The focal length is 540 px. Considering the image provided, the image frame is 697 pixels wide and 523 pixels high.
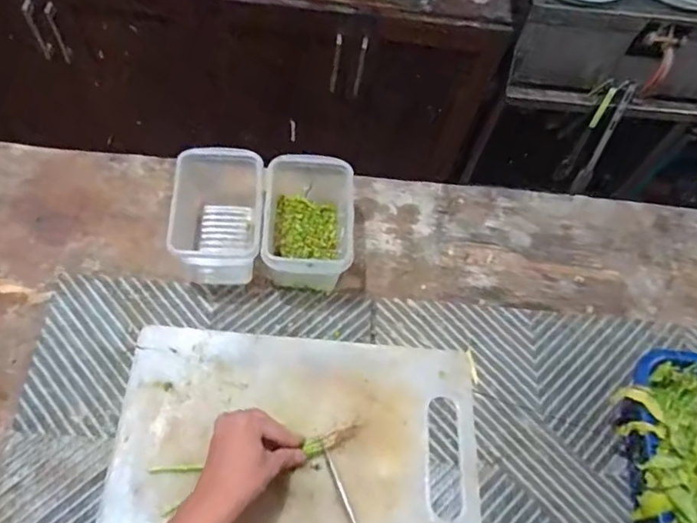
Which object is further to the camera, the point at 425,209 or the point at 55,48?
the point at 55,48

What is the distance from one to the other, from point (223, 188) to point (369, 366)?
33.5cm

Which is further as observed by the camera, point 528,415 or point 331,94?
point 331,94

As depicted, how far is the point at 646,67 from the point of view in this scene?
1232mm

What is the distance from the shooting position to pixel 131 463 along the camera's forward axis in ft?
1.832

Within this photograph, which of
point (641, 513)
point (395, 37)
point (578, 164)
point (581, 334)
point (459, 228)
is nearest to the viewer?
point (641, 513)

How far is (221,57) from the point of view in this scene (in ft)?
4.207

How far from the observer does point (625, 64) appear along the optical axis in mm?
1247

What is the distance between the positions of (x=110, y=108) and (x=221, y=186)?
2.444ft

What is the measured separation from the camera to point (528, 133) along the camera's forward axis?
138.0cm

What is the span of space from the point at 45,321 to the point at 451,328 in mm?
501

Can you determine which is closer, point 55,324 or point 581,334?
point 55,324

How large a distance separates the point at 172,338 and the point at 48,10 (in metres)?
0.977

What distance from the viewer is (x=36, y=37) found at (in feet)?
4.028

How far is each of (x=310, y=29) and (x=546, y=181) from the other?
0.680 metres

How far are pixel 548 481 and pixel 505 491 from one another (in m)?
0.051

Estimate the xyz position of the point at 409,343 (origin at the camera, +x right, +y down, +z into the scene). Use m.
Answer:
(0.074, 0.102, 0.666)

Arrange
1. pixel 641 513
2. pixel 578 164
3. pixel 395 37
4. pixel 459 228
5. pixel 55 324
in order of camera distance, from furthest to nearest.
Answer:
pixel 578 164, pixel 395 37, pixel 459 228, pixel 55 324, pixel 641 513

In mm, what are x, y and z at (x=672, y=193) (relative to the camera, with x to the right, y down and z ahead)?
(867, -179, 1528)

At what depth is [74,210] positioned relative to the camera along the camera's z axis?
27.43 inches

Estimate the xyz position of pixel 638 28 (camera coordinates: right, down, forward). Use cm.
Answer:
(60.6, -48.9, 121.1)

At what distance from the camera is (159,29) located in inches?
49.54

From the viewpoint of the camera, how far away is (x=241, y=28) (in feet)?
4.099
